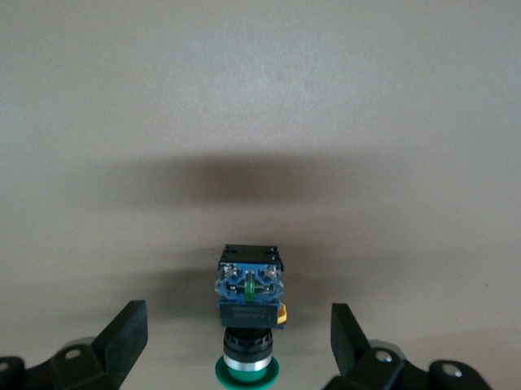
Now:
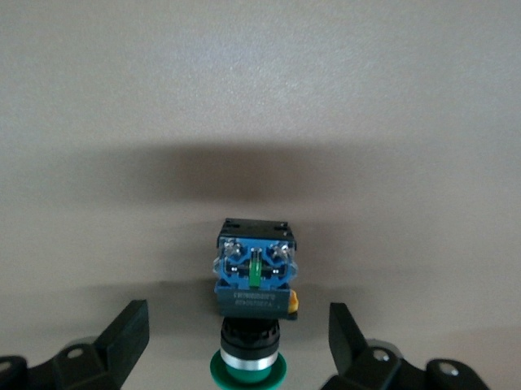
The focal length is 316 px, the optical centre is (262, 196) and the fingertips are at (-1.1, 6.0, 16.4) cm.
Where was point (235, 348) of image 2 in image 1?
[235, 353]
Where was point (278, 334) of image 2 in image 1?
[270, 340]
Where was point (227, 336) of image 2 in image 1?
[228, 343]
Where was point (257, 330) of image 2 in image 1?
[253, 337]
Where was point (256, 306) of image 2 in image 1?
[251, 318]
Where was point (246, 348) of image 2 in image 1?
[244, 352]
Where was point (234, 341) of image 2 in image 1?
[234, 347]
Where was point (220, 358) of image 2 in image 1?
[223, 362]
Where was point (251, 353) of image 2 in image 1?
[248, 356]
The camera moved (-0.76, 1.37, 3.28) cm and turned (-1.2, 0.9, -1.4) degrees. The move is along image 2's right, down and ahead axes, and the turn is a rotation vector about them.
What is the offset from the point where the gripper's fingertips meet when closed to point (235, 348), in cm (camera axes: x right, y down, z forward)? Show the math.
In image 1: (235, 353)
Lens distortion: small
With the camera's turn undone = (235, 353) rotated by (1.2, -0.9, 1.4) degrees = (227, 344)
Parallax in x = 227 - 235 = -8 px, too small to triangulate
Depth ≈ 14.6 cm
Right of the camera = (x - centre x) × depth / focal length = (235 - 262) × 14.6 / 316 = -1.2 cm
Down from the camera = (y - centre y) × depth / focal length = (348 - 196) × 14.6 / 316 = 7.0 cm
Offset = (right, down, depth) - fingertips = (-1.2, 7.0, 14.6) - (-1.1, 6.0, 16.4) = (-0.1, 1.0, -1.8) cm
Between the fingers? yes
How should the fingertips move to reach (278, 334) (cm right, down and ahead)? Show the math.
In image 1: (270, 340)
Lens distortion: small
With the camera's turn undone = (270, 340) rotated by (1.2, -0.9, 1.4) degrees = (262, 332)
Parallax in x = 262 - 278 = -16 px
Pixels from centre = 262 - 262 = 0 px
Depth = (focal length × move right - pixels from centre × move ahead) / parallax = (316 × (-0.76) - 0 × 3.28) / (-16) = (-240.16 - 0) / (-16) = -240.16 / (-16) = 15.0 cm
Right of the camera = (x - centre x) × depth / focal length = (278 - 262) × 15.0 / 316 = 0.8 cm
Down from the camera = (y - centre y) × depth / focal length = (334 - 196) × 15.0 / 316 = 6.6 cm
Offset = (right, down, depth) - fingertips = (0.8, 6.6, 15.0) - (-1.1, 6.0, 16.4) = (1.9, 0.6, -1.4) cm
Between the fingers? yes
